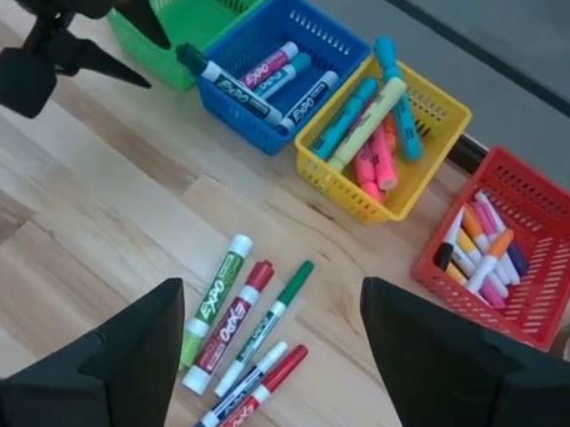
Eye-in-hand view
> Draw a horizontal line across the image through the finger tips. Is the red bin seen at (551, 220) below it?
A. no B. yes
A
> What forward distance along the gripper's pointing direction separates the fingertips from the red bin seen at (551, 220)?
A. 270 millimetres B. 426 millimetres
A
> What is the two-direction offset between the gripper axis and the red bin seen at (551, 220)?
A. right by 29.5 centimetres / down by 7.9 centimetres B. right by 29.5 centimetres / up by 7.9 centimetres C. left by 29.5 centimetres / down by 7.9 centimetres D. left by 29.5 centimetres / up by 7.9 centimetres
A
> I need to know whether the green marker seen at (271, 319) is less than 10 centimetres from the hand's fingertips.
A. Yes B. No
B
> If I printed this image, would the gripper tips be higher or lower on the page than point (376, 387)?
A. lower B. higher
B
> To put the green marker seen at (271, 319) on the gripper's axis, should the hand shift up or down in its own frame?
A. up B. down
B
